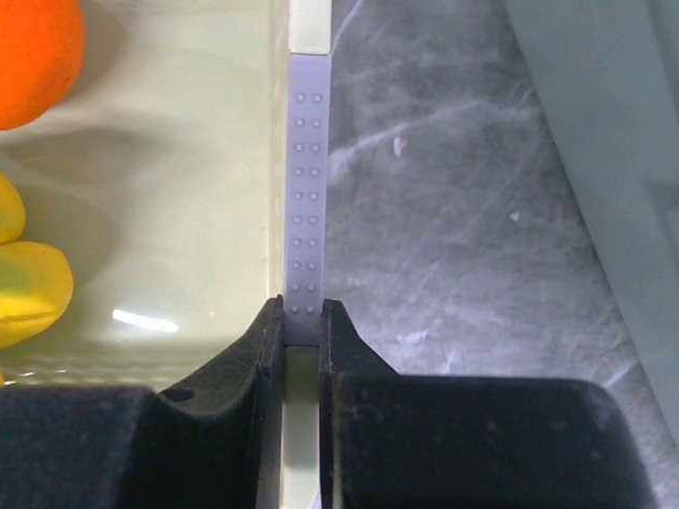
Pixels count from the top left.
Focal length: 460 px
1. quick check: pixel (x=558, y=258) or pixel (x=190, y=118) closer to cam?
Pixel (x=190, y=118) is nearer the lens.
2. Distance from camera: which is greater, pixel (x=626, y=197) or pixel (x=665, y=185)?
It would be pixel (x=626, y=197).
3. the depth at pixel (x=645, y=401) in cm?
Approximately 30.2 cm.
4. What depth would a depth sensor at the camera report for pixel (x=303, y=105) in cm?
I'd estimate 11.0 cm.
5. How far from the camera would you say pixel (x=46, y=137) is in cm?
Roughly 18.0 cm.
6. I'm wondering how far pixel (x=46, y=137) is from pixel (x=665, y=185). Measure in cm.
24.3 cm
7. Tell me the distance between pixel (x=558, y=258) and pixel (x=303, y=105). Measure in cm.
~20.7 cm
